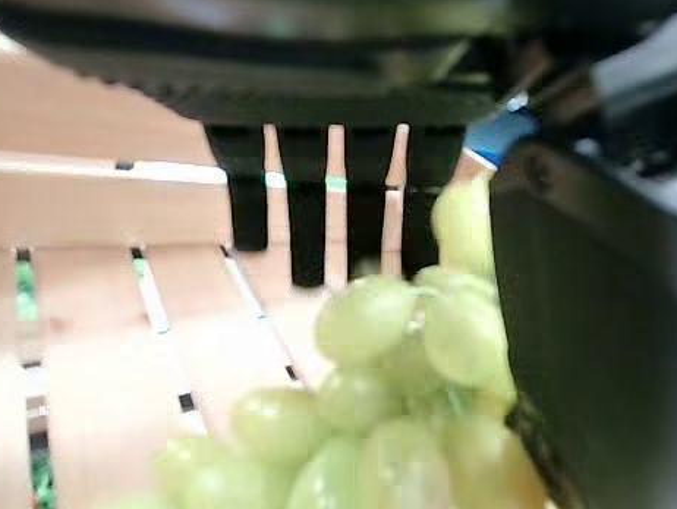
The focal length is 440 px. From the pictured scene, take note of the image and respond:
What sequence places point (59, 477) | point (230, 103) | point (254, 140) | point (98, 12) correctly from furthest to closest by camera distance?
point (59, 477) > point (254, 140) > point (230, 103) > point (98, 12)

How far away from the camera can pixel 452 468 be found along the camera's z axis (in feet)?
0.333

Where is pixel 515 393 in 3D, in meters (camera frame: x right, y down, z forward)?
(0.037, 0.029, 0.093)

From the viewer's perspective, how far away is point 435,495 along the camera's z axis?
0.101 meters

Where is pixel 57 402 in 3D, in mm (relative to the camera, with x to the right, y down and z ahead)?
(-131, 69, 204)

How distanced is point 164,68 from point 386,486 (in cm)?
9.6

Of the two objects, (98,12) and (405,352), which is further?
(405,352)

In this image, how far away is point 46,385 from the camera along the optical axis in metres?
0.208

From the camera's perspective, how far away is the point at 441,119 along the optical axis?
76 mm

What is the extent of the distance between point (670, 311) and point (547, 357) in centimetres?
2.4

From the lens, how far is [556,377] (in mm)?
73

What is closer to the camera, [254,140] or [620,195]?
[620,195]

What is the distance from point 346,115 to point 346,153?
26 millimetres

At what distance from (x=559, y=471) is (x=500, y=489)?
0.70 inches

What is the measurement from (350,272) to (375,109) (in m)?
0.060

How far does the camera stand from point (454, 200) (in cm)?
12.8

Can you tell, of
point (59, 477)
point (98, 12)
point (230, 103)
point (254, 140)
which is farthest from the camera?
point (59, 477)

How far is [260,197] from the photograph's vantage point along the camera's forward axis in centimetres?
12.5

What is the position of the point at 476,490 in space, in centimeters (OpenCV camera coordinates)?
(3.1, 5.3, 9.9)

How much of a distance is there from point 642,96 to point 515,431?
0.070m

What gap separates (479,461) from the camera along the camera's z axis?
0.099 m

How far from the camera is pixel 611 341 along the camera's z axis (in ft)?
0.200
